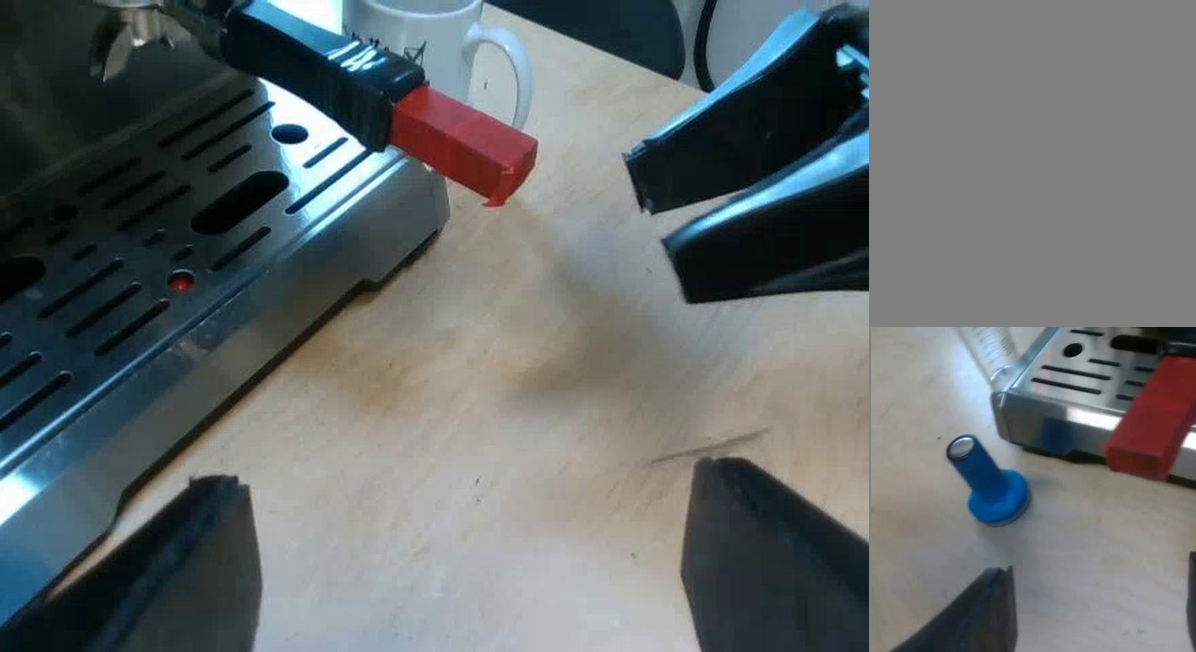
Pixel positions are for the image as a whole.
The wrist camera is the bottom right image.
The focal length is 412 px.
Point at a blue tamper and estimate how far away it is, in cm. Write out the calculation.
Position in the image: (990, 489)
Opposite edges: (946, 454), (1020, 514)
Apparent size = √((1020 − 946)² + (514 − 454)²) = 95 px
True size ≈ 7.4 cm
Distance from the camera = focal length × true size ÷ apparent size = 412 × 7.4 ÷ 95 = 32.1 cm
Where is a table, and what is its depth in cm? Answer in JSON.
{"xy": [1094, 550], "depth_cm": 30.1}
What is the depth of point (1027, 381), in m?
0.339
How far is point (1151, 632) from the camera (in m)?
0.259
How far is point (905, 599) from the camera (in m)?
0.316
